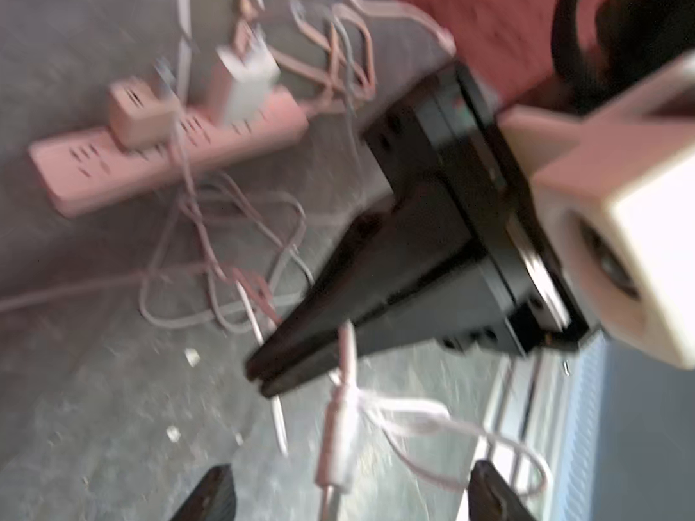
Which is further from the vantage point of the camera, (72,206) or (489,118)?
(72,206)

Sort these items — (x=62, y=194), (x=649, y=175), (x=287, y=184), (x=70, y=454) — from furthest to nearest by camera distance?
(x=287, y=184) → (x=62, y=194) → (x=70, y=454) → (x=649, y=175)

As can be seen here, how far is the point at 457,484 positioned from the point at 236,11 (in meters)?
0.50

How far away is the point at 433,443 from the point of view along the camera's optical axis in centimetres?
37.4

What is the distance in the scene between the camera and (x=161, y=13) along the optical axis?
43.4cm

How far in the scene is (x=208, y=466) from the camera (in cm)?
29.1

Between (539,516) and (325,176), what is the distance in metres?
0.35

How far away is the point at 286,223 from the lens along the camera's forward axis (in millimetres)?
398

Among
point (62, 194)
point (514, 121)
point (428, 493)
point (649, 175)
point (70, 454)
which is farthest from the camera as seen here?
point (428, 493)

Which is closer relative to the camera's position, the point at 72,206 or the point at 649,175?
the point at 649,175

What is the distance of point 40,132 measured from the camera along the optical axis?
32.9cm

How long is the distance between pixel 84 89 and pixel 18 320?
0.19 metres

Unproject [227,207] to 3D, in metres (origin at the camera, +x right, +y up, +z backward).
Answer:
(-0.105, 0.044, -0.377)

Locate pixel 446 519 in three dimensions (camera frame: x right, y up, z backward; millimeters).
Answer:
(79, -192, -352)

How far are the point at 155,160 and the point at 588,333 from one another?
0.31 metres

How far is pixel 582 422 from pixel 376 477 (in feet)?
0.84

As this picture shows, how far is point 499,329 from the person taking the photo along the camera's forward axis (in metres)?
0.16

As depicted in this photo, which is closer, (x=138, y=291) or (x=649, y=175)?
(x=649, y=175)

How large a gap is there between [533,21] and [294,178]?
51.2 centimetres

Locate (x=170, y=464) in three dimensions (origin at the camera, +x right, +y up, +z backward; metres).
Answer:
(-0.113, -0.121, -0.282)

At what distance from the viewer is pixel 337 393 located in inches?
4.49

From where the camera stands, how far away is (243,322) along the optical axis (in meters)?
0.34

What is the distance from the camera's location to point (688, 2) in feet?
0.41
